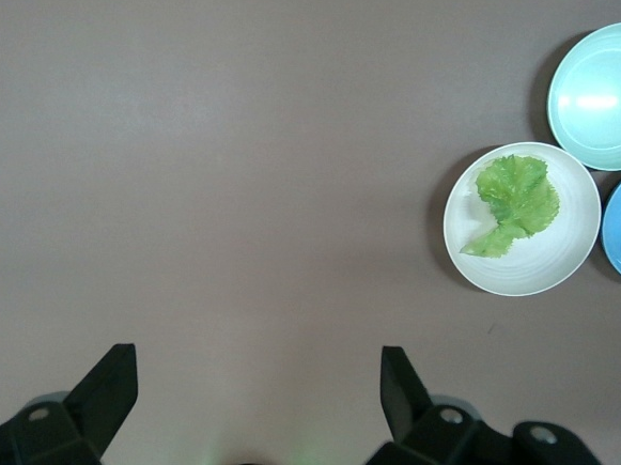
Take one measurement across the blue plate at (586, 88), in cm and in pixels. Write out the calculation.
True span: about 17.1 cm
Edge pixels: (585, 37), (585, 164)
Span in the image = 164 - 37 = 127 px
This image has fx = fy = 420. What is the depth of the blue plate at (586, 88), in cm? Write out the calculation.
Distance = focal length * true span / span in the image = 420 * 17.1 / 127 = 56.6 cm
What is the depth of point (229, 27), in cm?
58.0
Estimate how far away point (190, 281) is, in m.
0.64
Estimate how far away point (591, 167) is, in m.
0.58
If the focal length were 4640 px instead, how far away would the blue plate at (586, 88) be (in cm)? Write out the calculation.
Distance = focal length * true span / span in the image = 4640 * 17.1 / 127 = 624.8 cm
